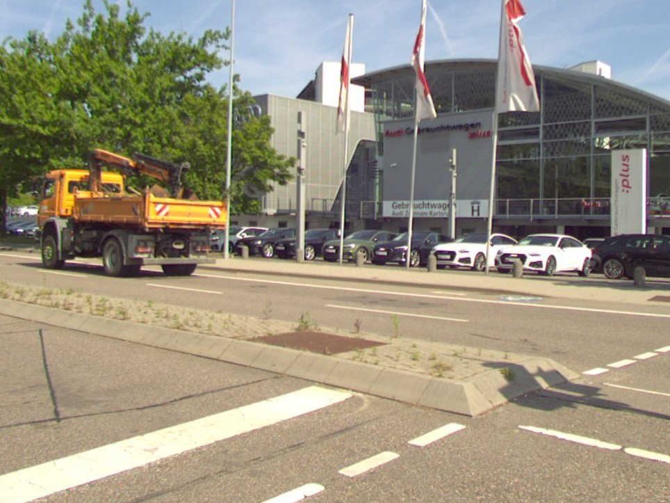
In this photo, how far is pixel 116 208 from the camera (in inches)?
744

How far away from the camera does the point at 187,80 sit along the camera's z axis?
125 ft

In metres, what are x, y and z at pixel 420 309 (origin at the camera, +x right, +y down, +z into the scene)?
(1.56, 1.02, 12.66)

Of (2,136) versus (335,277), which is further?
(2,136)

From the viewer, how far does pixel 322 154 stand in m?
60.0

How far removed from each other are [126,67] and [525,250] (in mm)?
21789

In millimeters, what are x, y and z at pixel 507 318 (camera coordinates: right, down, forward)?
(2852, 1058, 11446)

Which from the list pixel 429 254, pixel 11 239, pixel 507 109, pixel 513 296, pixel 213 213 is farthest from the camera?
pixel 11 239

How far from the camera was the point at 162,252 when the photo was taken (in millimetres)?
17805

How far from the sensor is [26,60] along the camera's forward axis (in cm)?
3264

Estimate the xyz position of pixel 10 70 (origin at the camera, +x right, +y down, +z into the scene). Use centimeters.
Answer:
(-1478, -803, 3173)

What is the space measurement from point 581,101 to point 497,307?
4158cm

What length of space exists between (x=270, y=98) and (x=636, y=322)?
4714 cm

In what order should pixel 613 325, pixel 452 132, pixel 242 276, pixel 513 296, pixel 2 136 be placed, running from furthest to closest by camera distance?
pixel 452 132 → pixel 2 136 → pixel 242 276 → pixel 513 296 → pixel 613 325

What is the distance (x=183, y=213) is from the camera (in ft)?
57.7

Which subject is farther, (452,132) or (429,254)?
(452,132)

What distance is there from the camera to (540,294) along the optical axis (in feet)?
51.4

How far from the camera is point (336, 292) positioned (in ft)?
53.7

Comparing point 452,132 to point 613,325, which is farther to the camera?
point 452,132

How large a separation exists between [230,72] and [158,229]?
10.4m

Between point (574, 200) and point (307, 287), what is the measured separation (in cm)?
2348

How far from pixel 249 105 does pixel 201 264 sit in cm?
1258

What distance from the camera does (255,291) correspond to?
1637 centimetres
